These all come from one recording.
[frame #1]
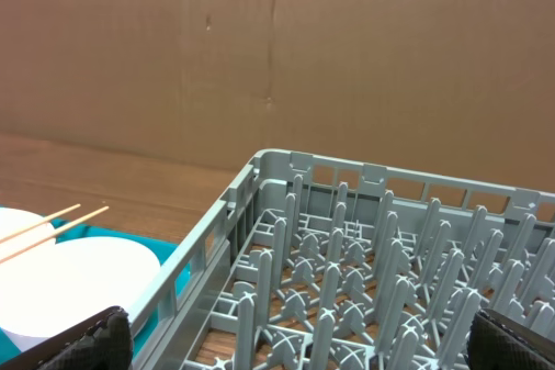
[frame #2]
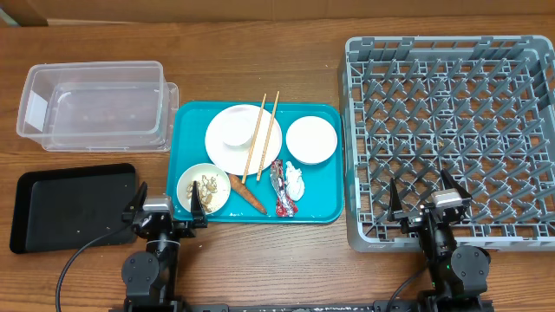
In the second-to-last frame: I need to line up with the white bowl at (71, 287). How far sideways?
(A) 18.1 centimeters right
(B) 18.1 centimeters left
B
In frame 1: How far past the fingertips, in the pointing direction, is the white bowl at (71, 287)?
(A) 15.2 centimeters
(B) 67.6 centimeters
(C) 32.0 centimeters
A
